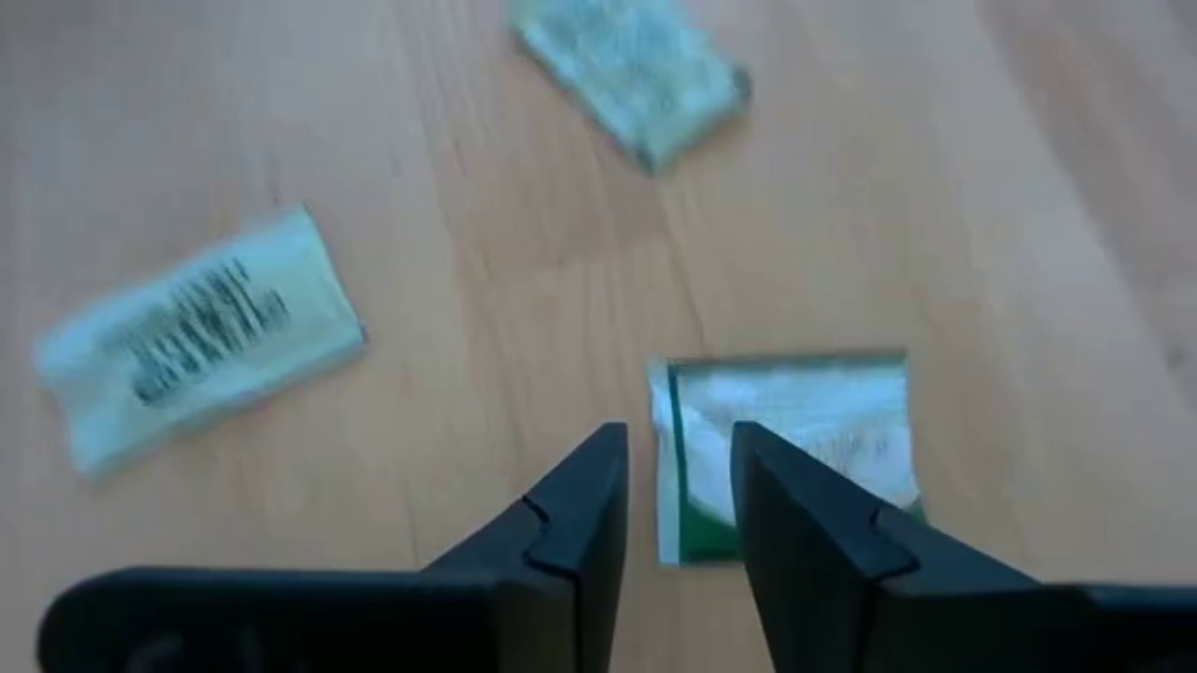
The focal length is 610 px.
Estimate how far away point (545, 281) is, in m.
0.132
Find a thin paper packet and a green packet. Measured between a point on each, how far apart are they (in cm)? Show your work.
Thin paper packet: at (234, 326), depth ≈ 12.7 cm
Green packet: at (825, 399), depth ≈ 12.5 cm
Difference in the image plane ≈ 12.5 cm
Depth difference = 12.7 - 12.5 = 0.2 cm
Distance = sqrt(difference in the image plane^2 + depth difference^2) = sqrt(12.5^2 + 0.2^2) = 12.5 cm
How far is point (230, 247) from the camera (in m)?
0.132
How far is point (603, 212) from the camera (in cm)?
13.6
